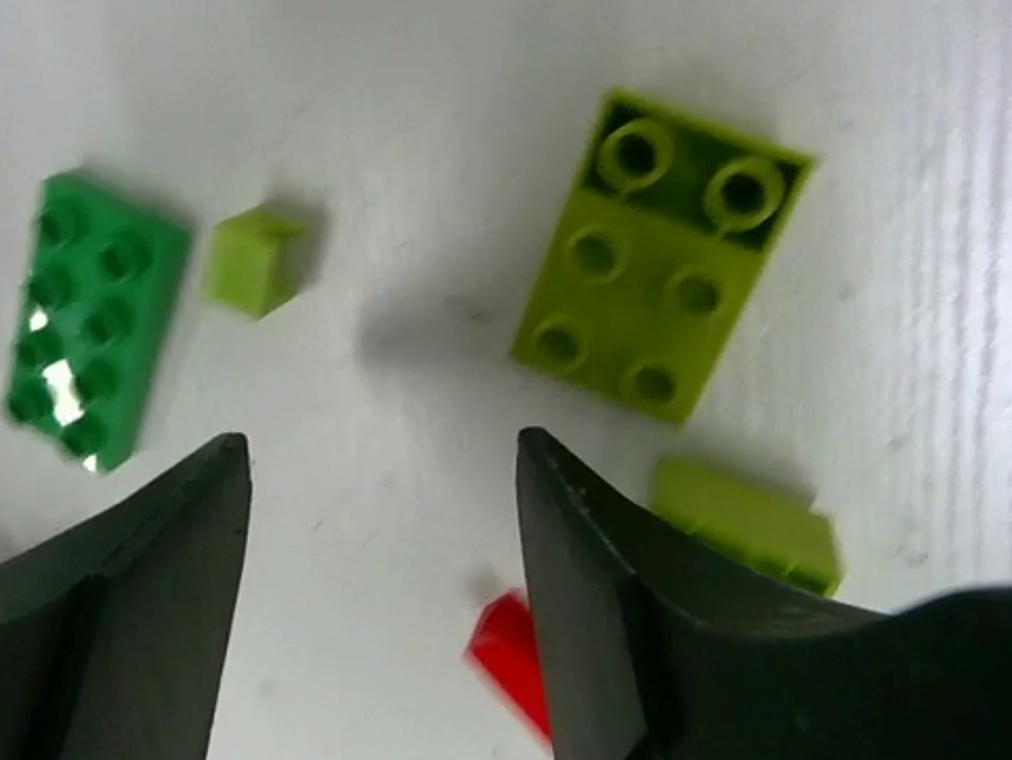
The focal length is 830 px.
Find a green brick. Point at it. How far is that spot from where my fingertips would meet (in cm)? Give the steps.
Where the fingertips would meet: at (382, 449), depth ~ 14.9 cm
Green brick: at (670, 225), depth ~ 12.5 cm
Ahead = object depth - fingertip depth = 12.5 - 14.9 = -2.4 cm
Right of the fingertips ~ 4.4 cm
Down from the fingertips ~ -3.7 cm
Straight-line distance = sqrt(ahead**2 + right**2 + down**2) = sqrt((-2.4)**2 + 4.4**2 + (-3.7)**2) = 6.2 cm
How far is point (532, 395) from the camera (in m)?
0.16
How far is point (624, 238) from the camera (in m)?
0.13
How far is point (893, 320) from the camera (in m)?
0.13
